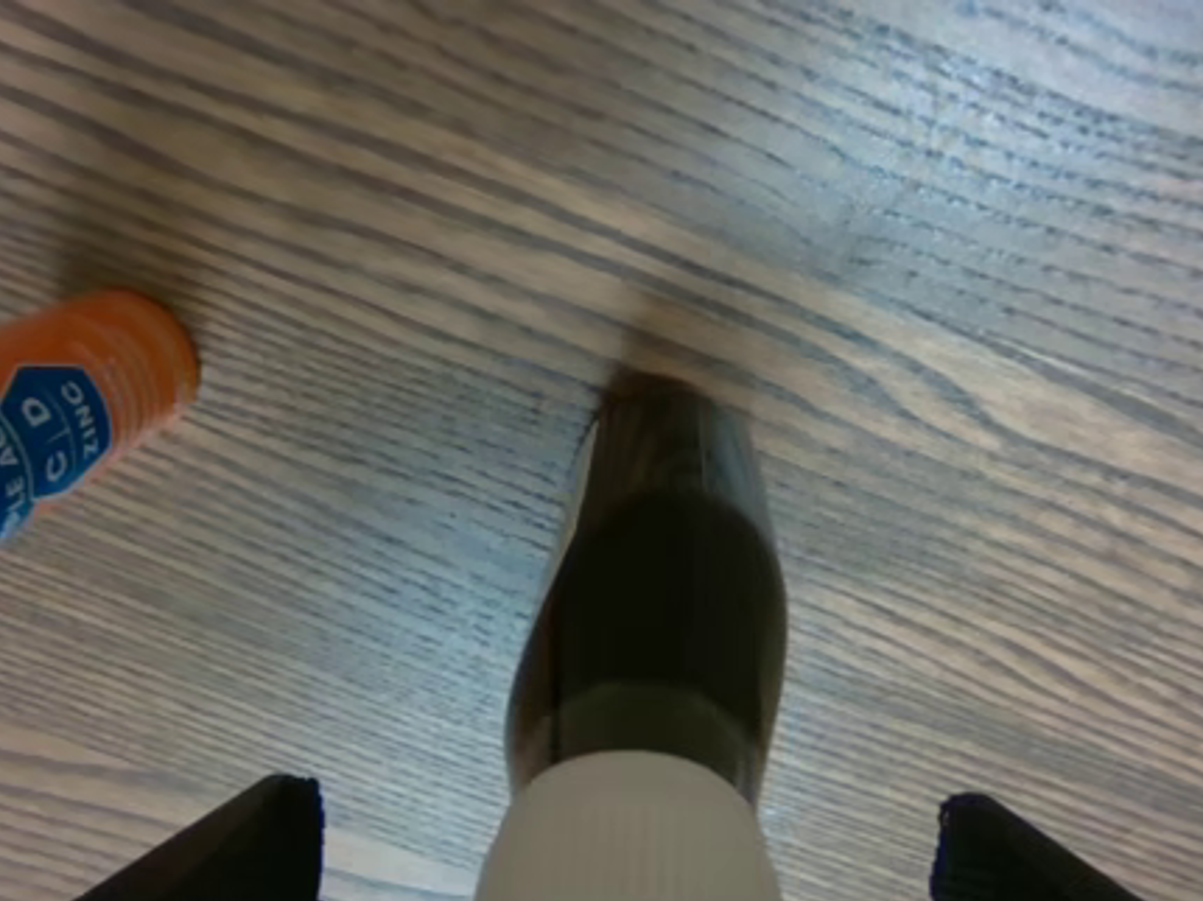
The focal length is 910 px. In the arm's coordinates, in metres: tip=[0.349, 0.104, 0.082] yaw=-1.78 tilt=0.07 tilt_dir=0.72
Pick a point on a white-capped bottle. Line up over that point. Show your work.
White-capped bottle: pixel (650, 703)
Where the gripper would land: (649, 497)
Gap right in the image ≈ 0.003 m
Gap up in the image ≈ 0.015 m (measured in the arm's xy plane; from this camera angle, the point appears below the landing spot)
Image right, in the arm's axes = (cos(yaw), sin(yaw)) = (cos(-1.78), sin(-1.78)) = (-0.208, -0.978)
Image up, in the arm's axes = (-sin(yaw), cos(yaw)) = (0.978, -0.208)
Move = gap right * image right + gap up * image up = 0.003 * (-0.208, -0.978) + 0.015 * (0.978, -0.208) = (0.014, -0.006) m
Goal = tip + move = (0.349, 0.104) + (0.014, -0.006) = (0.363, 0.098) m
Distance to move = sqrt(0.014^2 + (-0.006)^2) = 0.015 m
Already lined up (within 0.02 m)? 0.015 < 0.02, so yes
